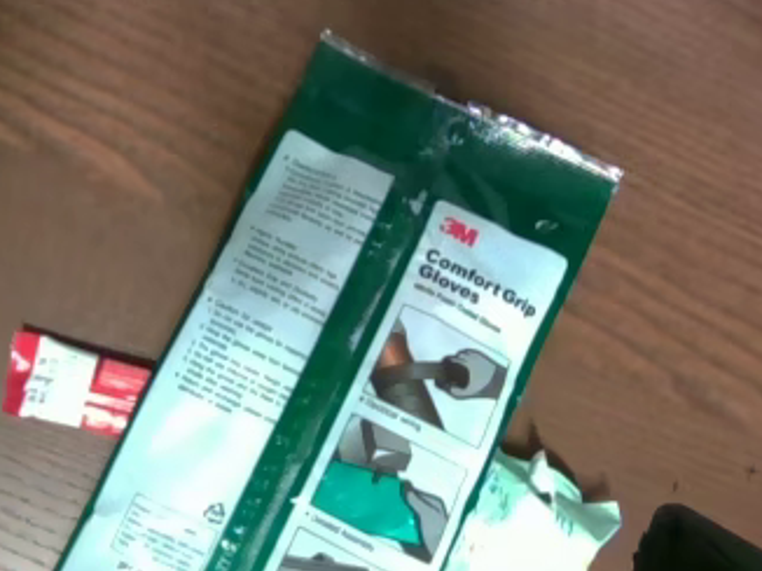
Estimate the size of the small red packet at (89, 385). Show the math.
Actual span ~ 5.2 cm
Opposite edges: (11, 369), (139, 396)
Span in pixels = sqrt((139 - 11)**2 + (396 - 369)**2) = 131 px
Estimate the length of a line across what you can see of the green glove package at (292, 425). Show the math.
Actual span ~ 13.6 cm
Opposite edges: (164, 360), (477, 519)
Span in pixels = sqrt((477 - 164)**2 + (519 - 360)**2) = 351 px
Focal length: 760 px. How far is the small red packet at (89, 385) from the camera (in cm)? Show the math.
Depth = focal length * actual span / span in pixels = 760 * 5.2 / 131 = 30.2 cm
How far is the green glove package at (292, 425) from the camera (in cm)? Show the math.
Depth = focal length * actual span / span in pixels = 760 * 13.6 / 351 = 29.4 cm
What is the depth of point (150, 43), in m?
0.329
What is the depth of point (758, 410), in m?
0.344
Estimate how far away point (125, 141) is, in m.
0.323
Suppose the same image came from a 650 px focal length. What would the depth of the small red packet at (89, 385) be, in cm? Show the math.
Depth = focal length * actual span / span in pixels = 650 * 5.2 / 131 = 25.8 cm
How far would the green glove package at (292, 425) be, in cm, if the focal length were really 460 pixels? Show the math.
Depth = focal length * actual span / span in pixels = 460 * 13.6 / 351 = 17.8 cm
